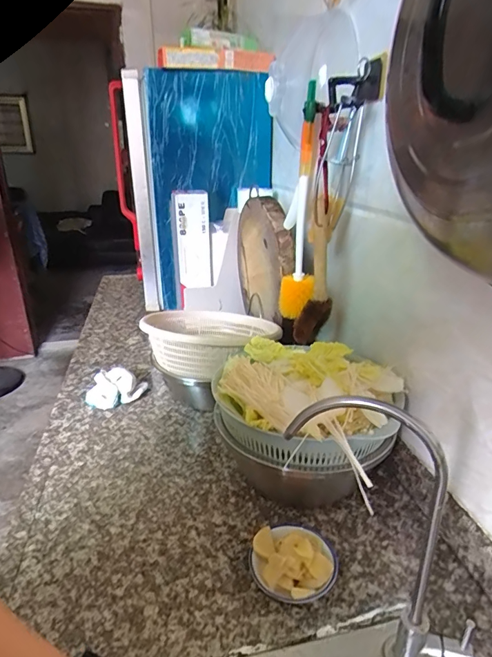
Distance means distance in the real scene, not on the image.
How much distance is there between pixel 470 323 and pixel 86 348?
836 millimetres

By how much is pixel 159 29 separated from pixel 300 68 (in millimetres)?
1808

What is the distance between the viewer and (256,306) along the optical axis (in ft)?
3.239

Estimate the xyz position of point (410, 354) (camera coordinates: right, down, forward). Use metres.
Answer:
(0.237, 0.038, 0.606)

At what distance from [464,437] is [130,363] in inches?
27.28

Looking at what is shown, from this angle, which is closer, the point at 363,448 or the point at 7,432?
the point at 363,448

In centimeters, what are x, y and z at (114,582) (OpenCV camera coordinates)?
(-14.6, 28.3, 47.0)

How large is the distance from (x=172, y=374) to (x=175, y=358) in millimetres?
36

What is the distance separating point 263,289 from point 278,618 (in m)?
0.608

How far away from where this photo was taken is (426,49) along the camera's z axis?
277 mm

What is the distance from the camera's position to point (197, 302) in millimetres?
1166

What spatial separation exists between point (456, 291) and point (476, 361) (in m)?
0.087

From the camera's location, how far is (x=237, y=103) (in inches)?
41.60

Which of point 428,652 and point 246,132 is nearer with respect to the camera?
point 428,652

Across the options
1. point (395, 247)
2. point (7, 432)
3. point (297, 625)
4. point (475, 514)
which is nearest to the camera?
point (297, 625)

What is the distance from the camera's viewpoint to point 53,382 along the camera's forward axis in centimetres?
238.3

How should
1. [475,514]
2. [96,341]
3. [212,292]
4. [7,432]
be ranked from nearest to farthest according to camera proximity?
[475,514] → [96,341] → [212,292] → [7,432]

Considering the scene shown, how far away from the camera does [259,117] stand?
106.8 cm

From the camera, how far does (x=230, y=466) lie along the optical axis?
640mm

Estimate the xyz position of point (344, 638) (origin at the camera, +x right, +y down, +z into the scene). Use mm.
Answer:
(98, 306, 418)

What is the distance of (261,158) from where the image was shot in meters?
1.135

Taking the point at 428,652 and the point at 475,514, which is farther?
the point at 475,514

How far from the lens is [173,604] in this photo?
0.447 metres
